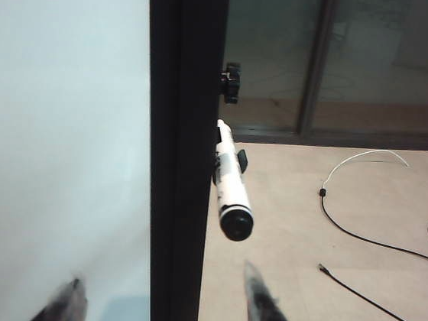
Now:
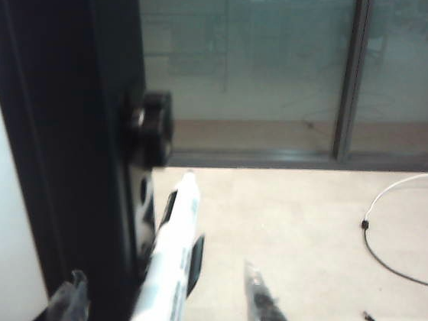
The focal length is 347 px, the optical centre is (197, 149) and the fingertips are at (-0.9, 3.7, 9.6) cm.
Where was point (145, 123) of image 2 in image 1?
[231, 78]
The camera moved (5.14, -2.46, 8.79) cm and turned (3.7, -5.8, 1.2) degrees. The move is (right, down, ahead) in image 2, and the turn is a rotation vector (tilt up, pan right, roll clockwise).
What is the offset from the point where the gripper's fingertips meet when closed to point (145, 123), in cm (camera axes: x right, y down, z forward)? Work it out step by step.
In image 1: (231, 78)
Lens distortion: small
With the camera's turn undone = (231, 78) rotated by (-3.7, 5.8, -1.2) degrees = (265, 99)
Parallax in x = 265 - 145 = 120 px
Pixels from centre = 265 - 197 = 68 px
Depth = (focal length × move right - pixels from centre × move ahead) / parallax = (347 × 5.14 - 68 × 8.79) / 120 = (1783.58 - 597.72) / 120 = 1185.86 / 120 = 9.9 cm
Right of the camera = (x - centre x) × depth / focal length = (145 - 197) × 9.9 / 347 = -1.5 cm
Down from the camera = (y - centre y) × depth / focal length = (123 - 149) × 9.9 / 347 = -0.7 cm
From the fingertips = (right, down, depth) - fingertips = (-1.5, -0.7, 9.9) - (-0.9, 3.7, 9.6) = (-0.6, -4.4, 0.3) cm
Between the fingers? no
